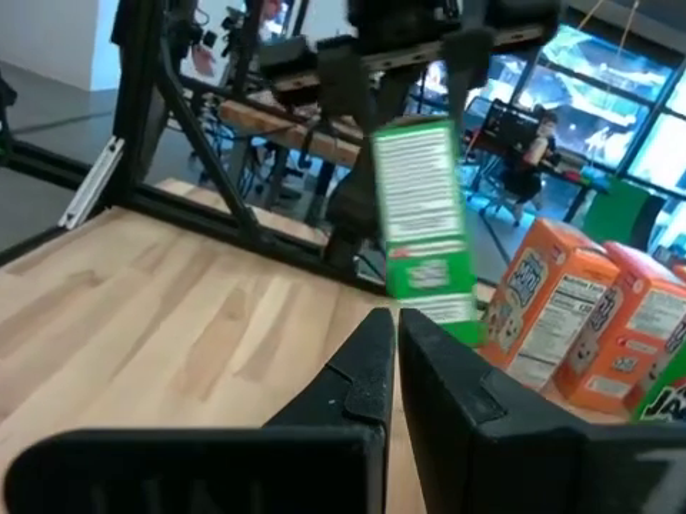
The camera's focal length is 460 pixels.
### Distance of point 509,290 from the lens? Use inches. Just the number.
15.0

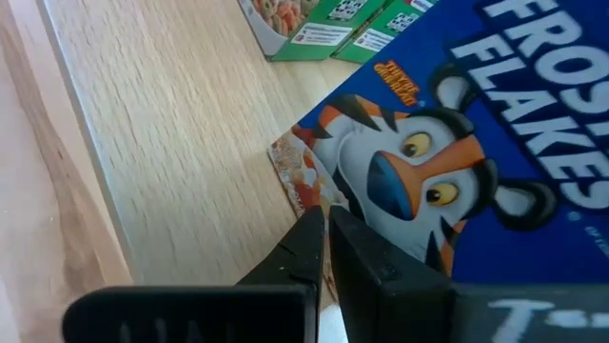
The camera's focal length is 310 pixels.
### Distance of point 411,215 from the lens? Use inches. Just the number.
3.5

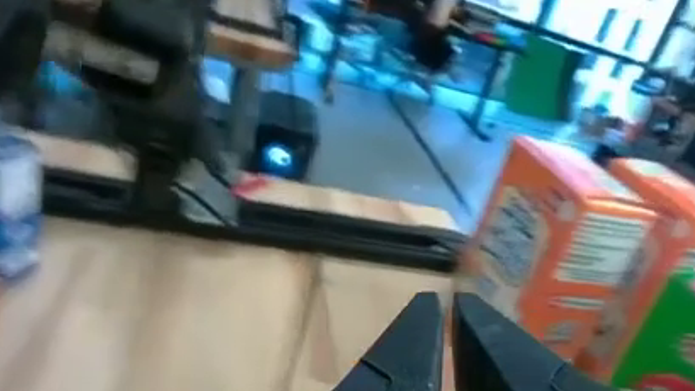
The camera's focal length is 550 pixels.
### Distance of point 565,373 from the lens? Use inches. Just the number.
2.7

